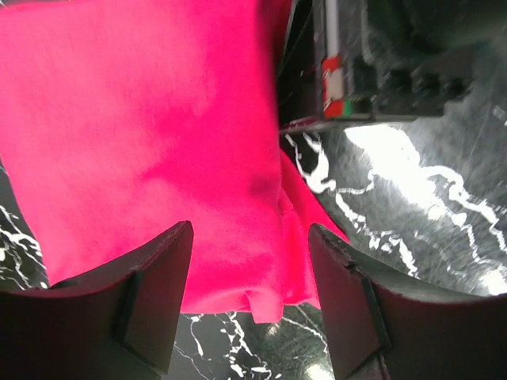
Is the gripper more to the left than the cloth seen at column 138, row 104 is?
No
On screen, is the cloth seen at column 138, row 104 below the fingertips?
No
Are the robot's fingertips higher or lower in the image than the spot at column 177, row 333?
Higher
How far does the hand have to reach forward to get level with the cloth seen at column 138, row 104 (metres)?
0.071
